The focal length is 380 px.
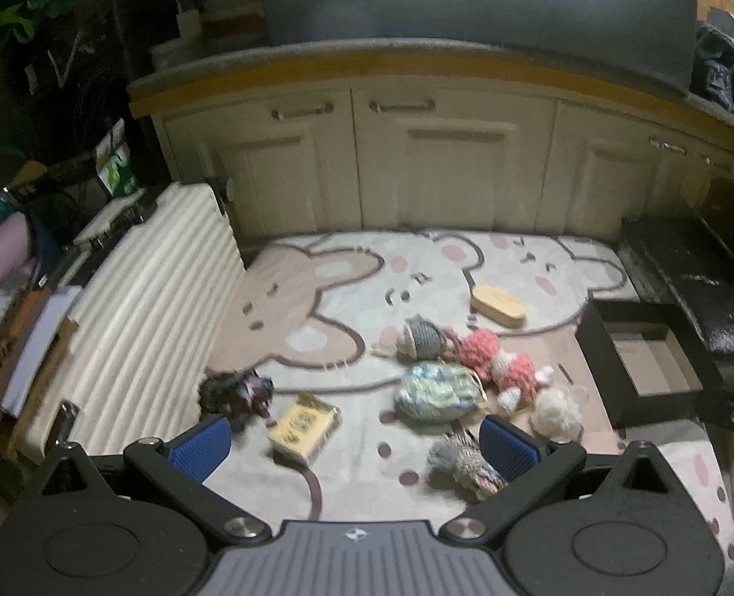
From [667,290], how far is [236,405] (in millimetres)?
694

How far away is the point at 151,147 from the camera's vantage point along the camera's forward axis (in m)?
0.609

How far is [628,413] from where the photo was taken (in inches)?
14.18

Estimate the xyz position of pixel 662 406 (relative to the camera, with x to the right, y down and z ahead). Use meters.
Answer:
(0.374, 0.125, 0.350)

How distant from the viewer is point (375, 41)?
1.518 ft

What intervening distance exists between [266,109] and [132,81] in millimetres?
285

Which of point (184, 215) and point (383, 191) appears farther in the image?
point (383, 191)

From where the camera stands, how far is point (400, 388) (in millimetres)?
427

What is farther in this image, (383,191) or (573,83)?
(383,191)

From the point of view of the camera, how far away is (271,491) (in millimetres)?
357

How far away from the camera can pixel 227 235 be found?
609mm

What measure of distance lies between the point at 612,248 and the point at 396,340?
0.546 metres

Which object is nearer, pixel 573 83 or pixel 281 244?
pixel 573 83

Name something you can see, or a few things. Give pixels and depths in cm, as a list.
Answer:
- cartoon bear rug (335,284): 62.5 cm
- grey yarn ball (419,338): 46.7 cm
- blue-green pouch (433,391): 41.9 cm
- wooden oval block (497,303): 53.8 cm
- yellow card box (303,425): 39.5 cm
- white fluffy ball (555,410): 36.6 cm

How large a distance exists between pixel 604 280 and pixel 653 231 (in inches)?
6.77

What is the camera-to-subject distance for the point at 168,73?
1.599 ft

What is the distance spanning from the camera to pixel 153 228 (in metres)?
0.456

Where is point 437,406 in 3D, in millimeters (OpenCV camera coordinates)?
(78, 118, 395)
